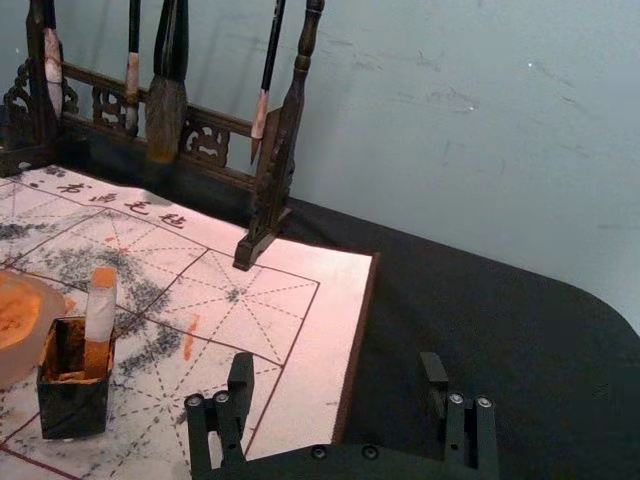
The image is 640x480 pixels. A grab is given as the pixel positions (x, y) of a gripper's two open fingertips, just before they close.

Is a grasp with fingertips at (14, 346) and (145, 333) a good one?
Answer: Yes

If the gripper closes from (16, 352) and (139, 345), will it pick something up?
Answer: Yes

